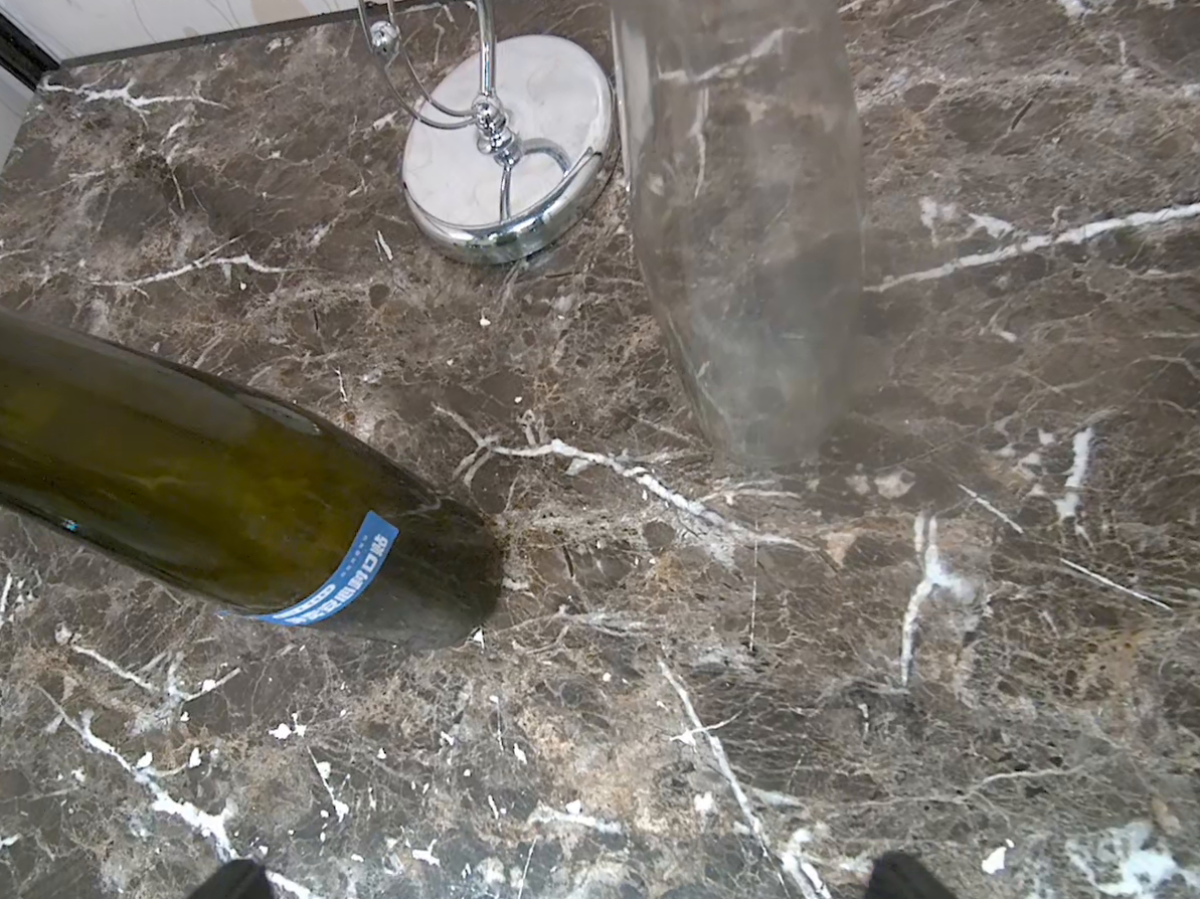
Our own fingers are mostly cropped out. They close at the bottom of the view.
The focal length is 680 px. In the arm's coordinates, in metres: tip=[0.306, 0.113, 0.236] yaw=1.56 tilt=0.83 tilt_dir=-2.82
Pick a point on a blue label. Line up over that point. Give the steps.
Blue label: pixel (337, 579)
Where the gripper would land: (741, 794)
Error right in the image: about -0.127 m
Error up in the image: about 0.071 m
Image right, in the arm's axes = (cos(yaw), sin(yaw)) = (cos(1.56), sin(1.56)) = (0.011, 1.000)
Image up, in the arm's axes = (-sin(yaw), cos(yaw)) = (-1.000, 0.011)
Move = error right * image right + error up * image up = -0.127 * (0.011, 1.000) + 0.071 * (-1.000, 0.011) = (-0.072, -0.126) m
Target = tip + move = (0.306, 0.113) + (-0.072, -0.126) = (0.234, -0.013) m
Length of the move = sqrt((-0.072)^2 + (-0.126)^2) = 0.145 m
Lined up before moving (within 0.02 m)? 0.145 >= 0.02, so no
